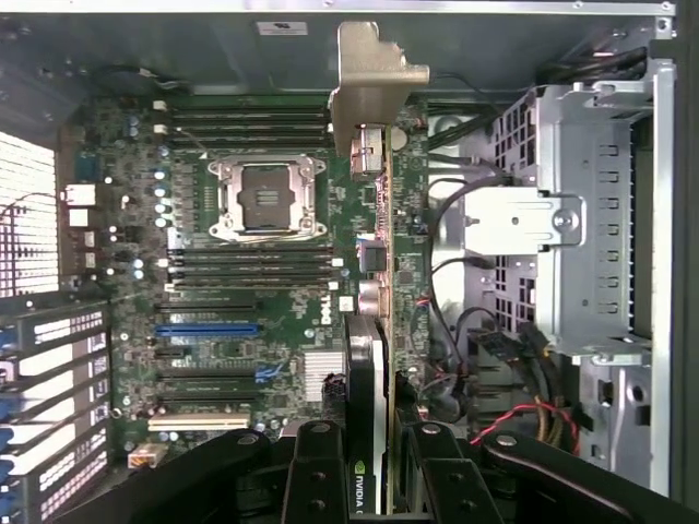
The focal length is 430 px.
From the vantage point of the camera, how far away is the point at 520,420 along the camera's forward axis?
0.31m

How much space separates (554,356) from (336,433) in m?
0.26

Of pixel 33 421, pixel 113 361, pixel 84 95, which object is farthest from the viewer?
pixel 113 361

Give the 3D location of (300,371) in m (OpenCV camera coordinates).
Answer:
(-0.043, 0.094, 0.385)

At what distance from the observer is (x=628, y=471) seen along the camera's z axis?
29.1 cm

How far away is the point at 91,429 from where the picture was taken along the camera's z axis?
352mm

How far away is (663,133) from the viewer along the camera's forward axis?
9.56 inches

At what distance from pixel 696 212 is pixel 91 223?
0.43m

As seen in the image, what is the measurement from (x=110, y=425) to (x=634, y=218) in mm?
462

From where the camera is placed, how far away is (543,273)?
0.31 m

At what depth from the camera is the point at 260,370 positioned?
0.38 meters

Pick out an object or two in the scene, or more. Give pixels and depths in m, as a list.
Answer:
- gpu (367, 371): 0.129 m

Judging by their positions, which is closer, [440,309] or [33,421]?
[33,421]

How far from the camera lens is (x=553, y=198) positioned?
0.31 m

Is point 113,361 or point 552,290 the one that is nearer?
point 552,290

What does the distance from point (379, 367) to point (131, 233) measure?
0.32 metres

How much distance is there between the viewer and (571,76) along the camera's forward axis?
0.987ft

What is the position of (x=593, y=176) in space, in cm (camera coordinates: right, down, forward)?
(17.7, -6.6, 30.8)
